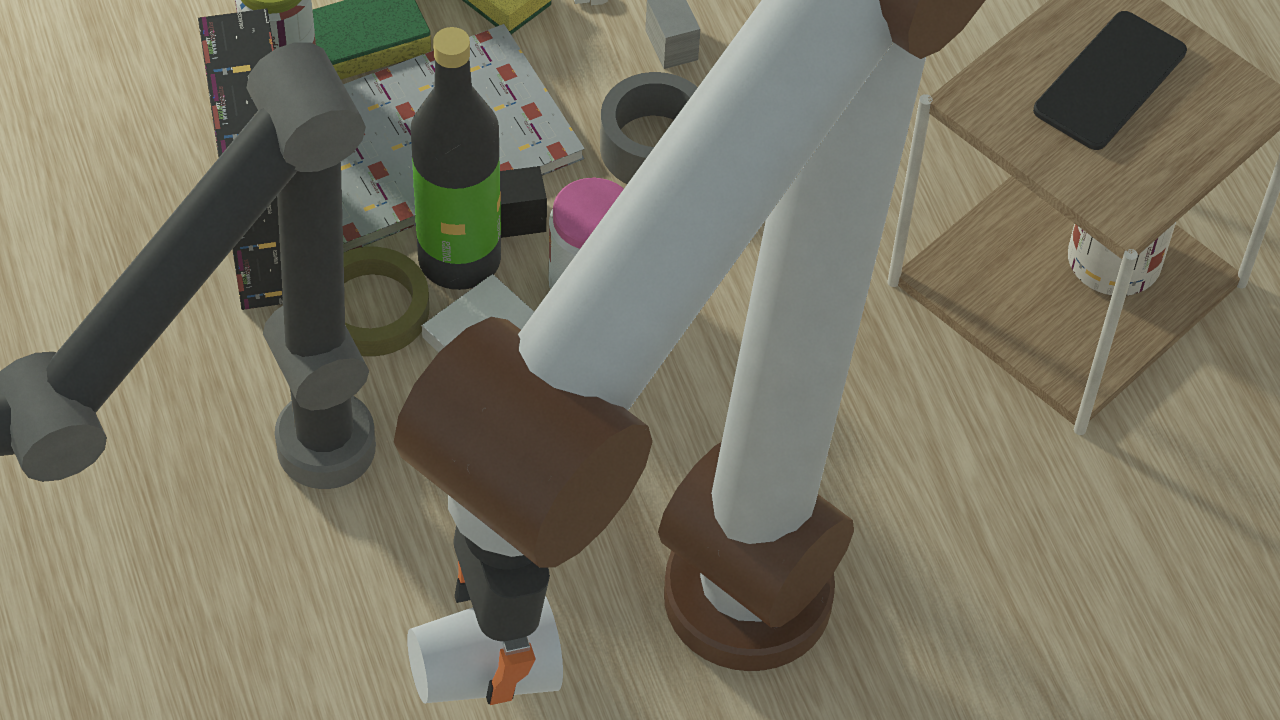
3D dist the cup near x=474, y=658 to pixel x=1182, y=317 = 0.9 m
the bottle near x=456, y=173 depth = 2.5 m
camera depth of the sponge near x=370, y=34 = 2.7 m
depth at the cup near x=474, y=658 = 2.0 m
